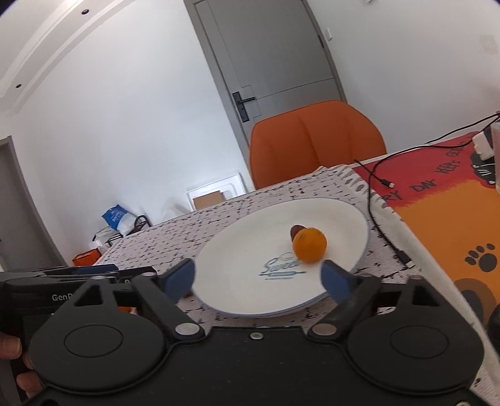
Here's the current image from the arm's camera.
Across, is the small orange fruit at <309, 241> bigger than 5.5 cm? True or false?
false
